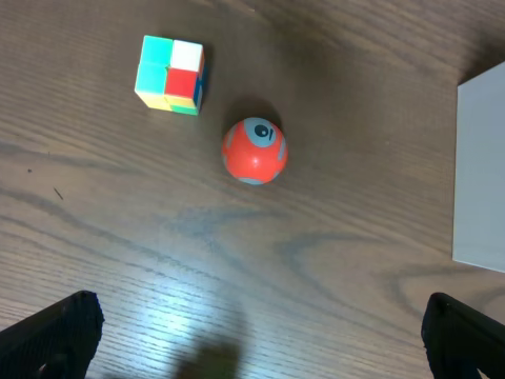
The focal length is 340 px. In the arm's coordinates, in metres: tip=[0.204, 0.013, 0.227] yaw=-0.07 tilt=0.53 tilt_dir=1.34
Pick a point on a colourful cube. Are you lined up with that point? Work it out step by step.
Colourful cube: pixel (168, 82)
Going straight down, the gripper lands at: (231, 241)
Gap right in the image ≈ -0.056 m
Gap up in the image ≈ 0.135 m
Image right, in the arm's axes = (cos(yaw), sin(yaw)) = (cos(-0.07), sin(-0.07)) = (0.998, -0.070)
Image up, in the arm's axes = (-sin(yaw), cos(yaw)) = (0.070, 0.998)
Move = gap right × image right + gap up × image up = -0.056 × (0.998, -0.070) + 0.135 × (0.070, 0.998) = (-0.046, 0.139) m
Goal = tip + move = (0.204, 0.013) + (-0.046, 0.139) = (0.158, 0.152) m
Distance to move = √((-0.046)² + 0.139²) = 0.146 m
Lined up (within 0.02 m)? 0.146 ≥ 0.02, so no
